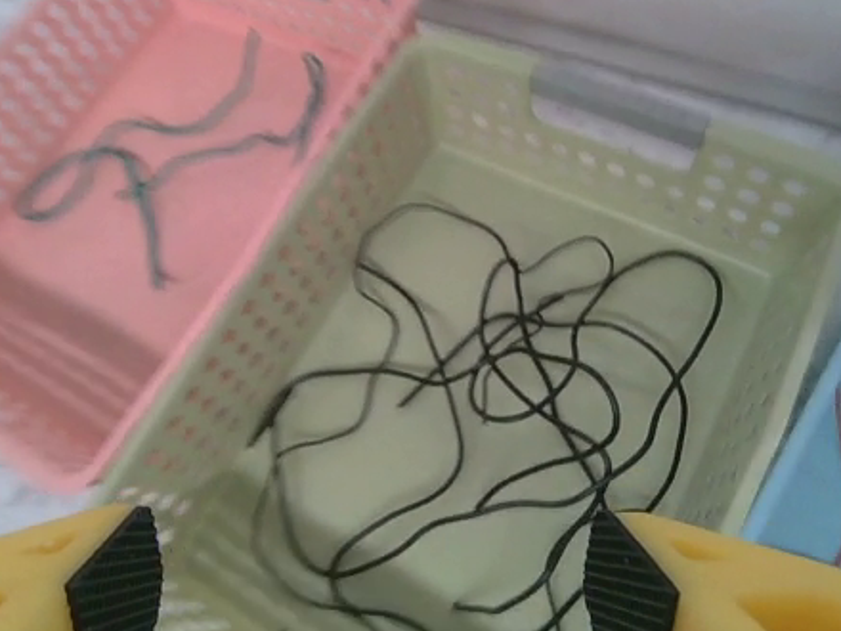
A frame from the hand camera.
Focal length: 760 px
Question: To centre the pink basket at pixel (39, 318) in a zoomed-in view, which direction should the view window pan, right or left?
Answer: left

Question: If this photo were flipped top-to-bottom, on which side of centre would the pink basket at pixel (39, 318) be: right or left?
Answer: left

